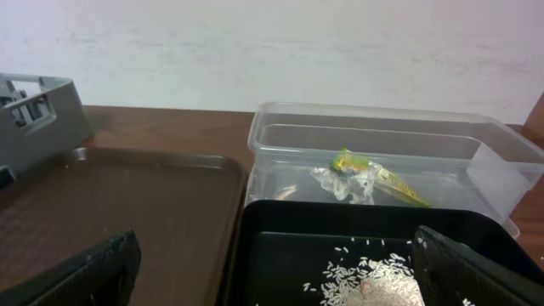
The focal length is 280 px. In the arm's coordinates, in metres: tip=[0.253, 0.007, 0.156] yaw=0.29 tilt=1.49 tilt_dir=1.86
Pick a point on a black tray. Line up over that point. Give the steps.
Black tray: at (293, 232)
Where the gripper would land: below the image
Gap right in the image ≈ 0.028 m
Gap up in the image ≈ 0.166 m
Image right, in the arm's axes = (cos(yaw), sin(yaw)) = (cos(0.29), sin(0.29)) = (0.958, 0.286)
Image up, in the arm's axes = (-sin(yaw), cos(yaw)) = (-0.286, 0.958)
Move = gap right * image right + gap up * image up = 0.028 * (0.958, 0.286) + 0.166 * (-0.286, 0.958) = (-0.021, 0.167) m
Goal = tip + move = (0.253, 0.007) + (-0.021, 0.167) = (0.232, 0.174) m
Distance to move = sqrt((-0.021)^2 + 0.167^2) = 0.168 m
Lined up already (within 0.02 m)? 0.168 >= 0.02, so no
